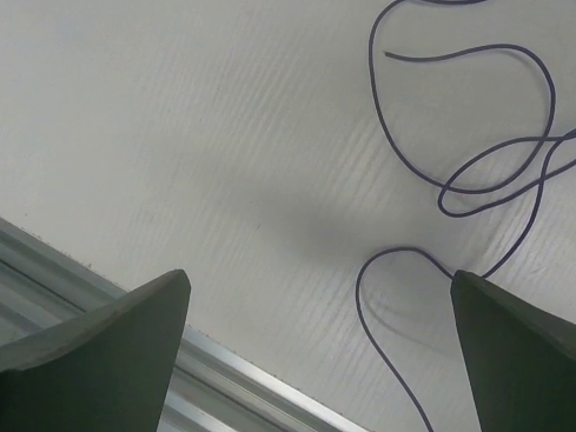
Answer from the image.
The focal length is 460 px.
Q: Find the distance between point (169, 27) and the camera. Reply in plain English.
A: The distance between the lens and point (169, 27) is 10.1 inches.
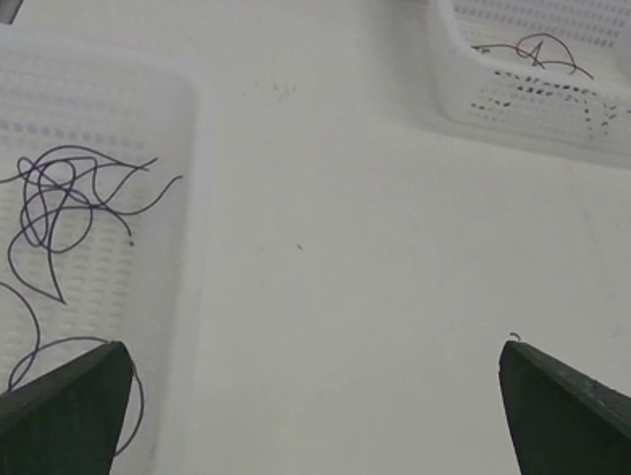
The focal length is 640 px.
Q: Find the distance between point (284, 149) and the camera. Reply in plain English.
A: The distance between the lens and point (284, 149) is 24.2 inches.
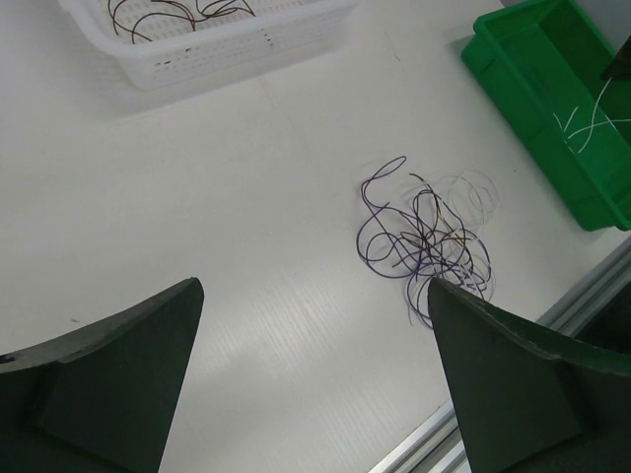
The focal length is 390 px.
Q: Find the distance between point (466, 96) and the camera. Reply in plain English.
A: The distance between the lens and point (466, 96) is 23.2 inches.
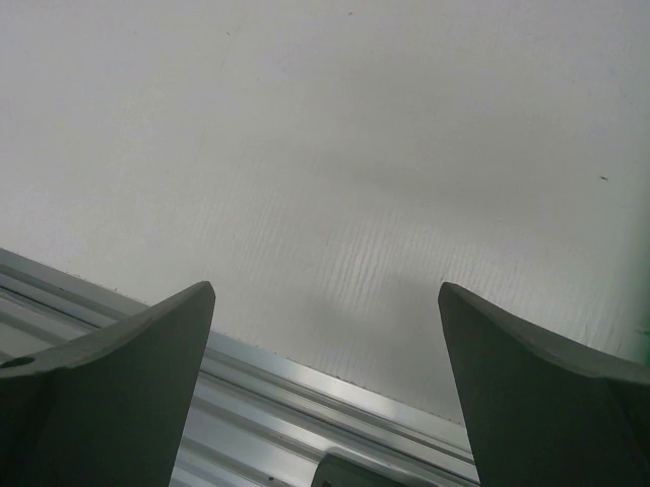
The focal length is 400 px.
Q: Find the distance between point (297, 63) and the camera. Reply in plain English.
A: The distance between the lens and point (297, 63) is 12.3 inches.
